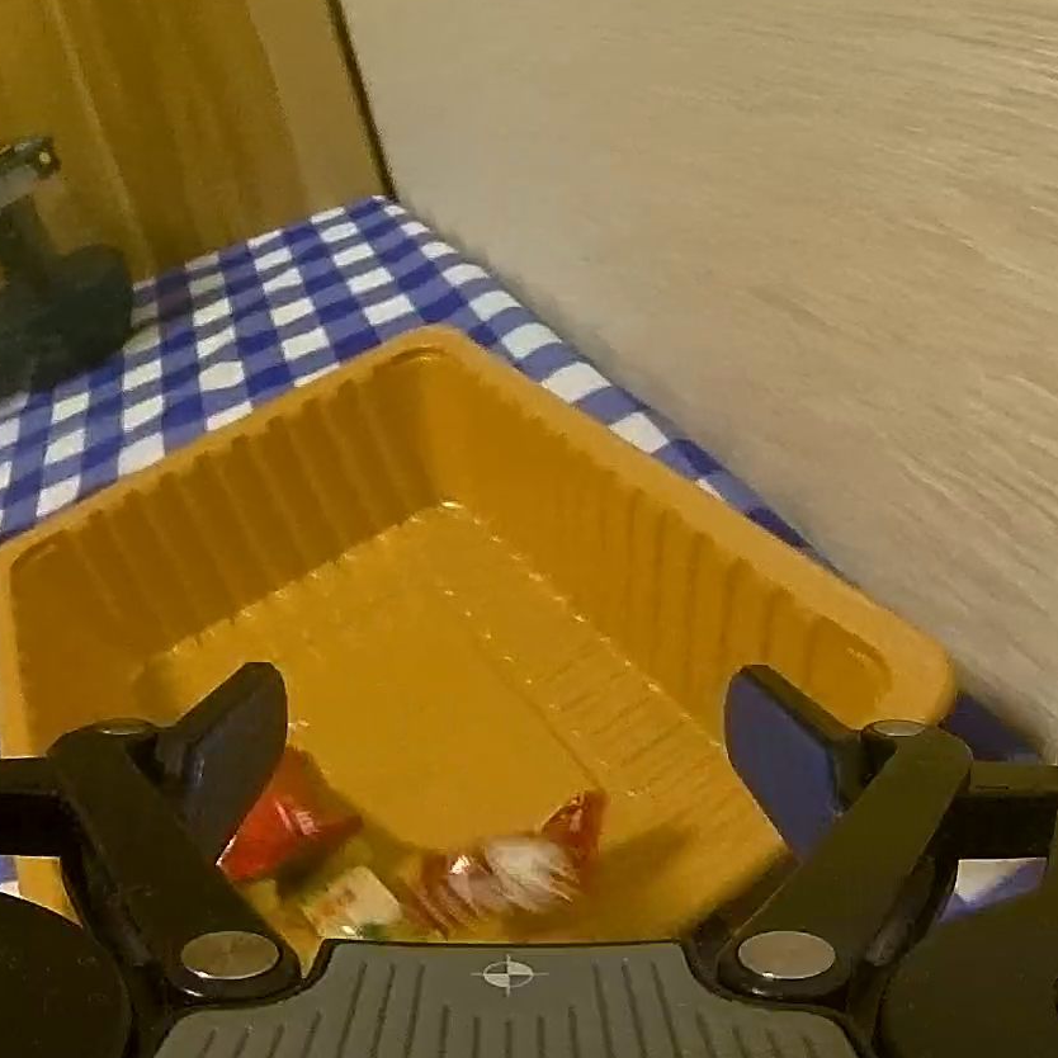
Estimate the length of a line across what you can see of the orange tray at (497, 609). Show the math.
True size ≈ 15.3 cm
Edges: (399, 840), (551, 395)
Size in the image = √((551 - 399)² + (840 - 395)²) = 470 px
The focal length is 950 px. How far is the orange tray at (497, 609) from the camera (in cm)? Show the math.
Distance from the camera = focal length · true size / size in the image = 950 · 15.3 / 470 = 30.9 cm
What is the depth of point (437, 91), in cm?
54.2
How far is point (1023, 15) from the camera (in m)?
0.151
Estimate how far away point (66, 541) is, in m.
0.338
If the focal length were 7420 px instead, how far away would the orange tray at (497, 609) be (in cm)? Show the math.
Distance from the camera = focal length · true size / size in the image = 7420 · 15.3 / 470 = 241.5 cm
